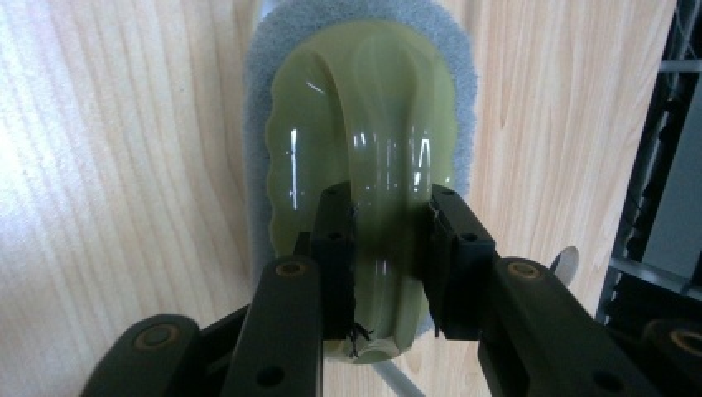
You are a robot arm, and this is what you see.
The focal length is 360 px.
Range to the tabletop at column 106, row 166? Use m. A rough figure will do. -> 0.12 m
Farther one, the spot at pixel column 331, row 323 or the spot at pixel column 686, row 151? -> The spot at pixel column 686, row 151
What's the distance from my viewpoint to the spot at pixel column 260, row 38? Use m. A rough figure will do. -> 0.11 m
